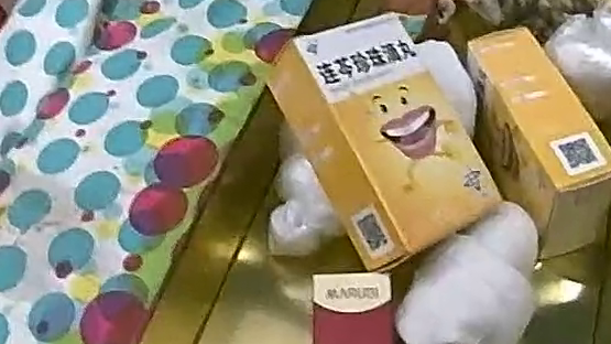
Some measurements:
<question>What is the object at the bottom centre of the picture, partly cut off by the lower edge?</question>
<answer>It is a dark red item with a cream-coloured top section bearing lettering.</answer>
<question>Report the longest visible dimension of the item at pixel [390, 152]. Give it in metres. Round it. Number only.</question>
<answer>0.08</answer>
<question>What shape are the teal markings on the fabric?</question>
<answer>Round</answer>
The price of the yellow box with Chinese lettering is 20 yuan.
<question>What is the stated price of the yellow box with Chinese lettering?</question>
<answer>20 yuan</answer>
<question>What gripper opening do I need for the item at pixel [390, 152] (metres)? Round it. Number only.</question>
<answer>0.06</answer>
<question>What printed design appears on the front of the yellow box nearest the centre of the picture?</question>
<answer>A smiling cartoon face</answer>
